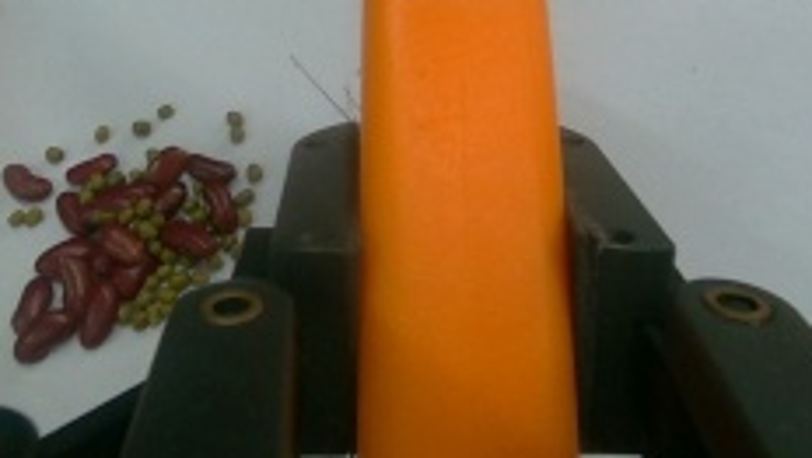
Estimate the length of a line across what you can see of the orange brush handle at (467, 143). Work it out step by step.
Real span: about 2.3 cm
Edge pixels: (362, 143), (558, 143)
Span in pixels = 558 - 362 = 196 px
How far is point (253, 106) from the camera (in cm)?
22.1
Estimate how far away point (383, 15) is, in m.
0.095
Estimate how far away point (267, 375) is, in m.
0.062
